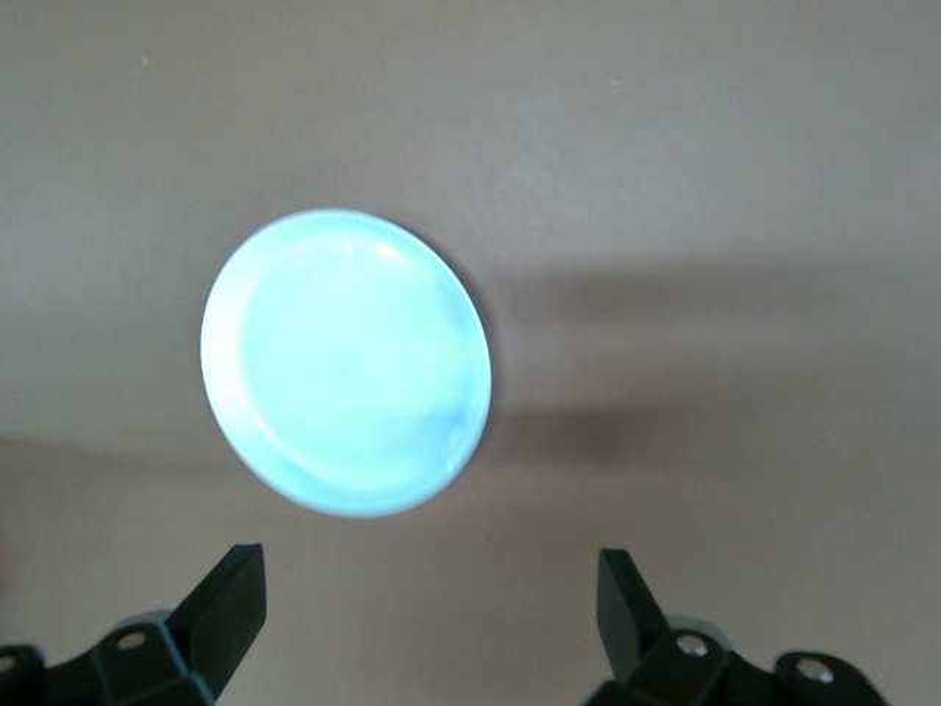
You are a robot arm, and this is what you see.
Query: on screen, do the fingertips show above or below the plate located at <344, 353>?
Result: Below.
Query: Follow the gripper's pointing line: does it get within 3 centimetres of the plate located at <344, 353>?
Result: No.
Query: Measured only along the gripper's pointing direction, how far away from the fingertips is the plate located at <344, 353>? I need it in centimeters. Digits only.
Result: 20
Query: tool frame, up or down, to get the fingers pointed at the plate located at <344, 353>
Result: up
